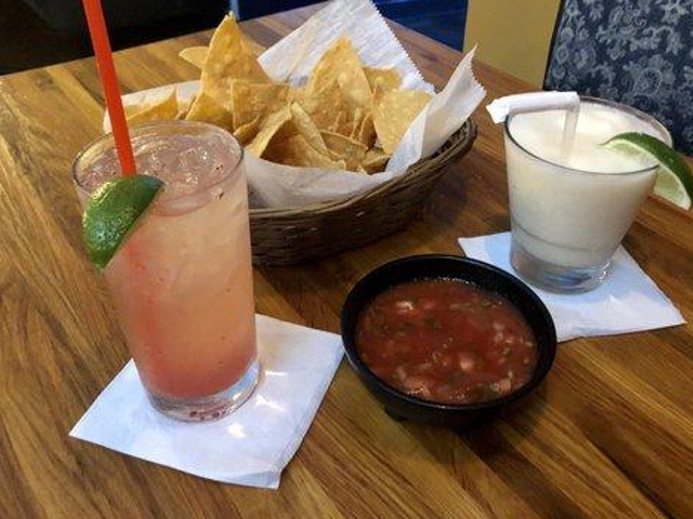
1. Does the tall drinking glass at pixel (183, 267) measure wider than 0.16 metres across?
no
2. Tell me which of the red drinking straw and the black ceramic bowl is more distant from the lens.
the black ceramic bowl
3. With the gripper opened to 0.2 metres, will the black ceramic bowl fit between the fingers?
yes
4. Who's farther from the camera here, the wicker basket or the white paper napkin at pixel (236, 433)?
the wicker basket
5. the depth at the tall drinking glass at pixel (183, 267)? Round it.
0.49 metres
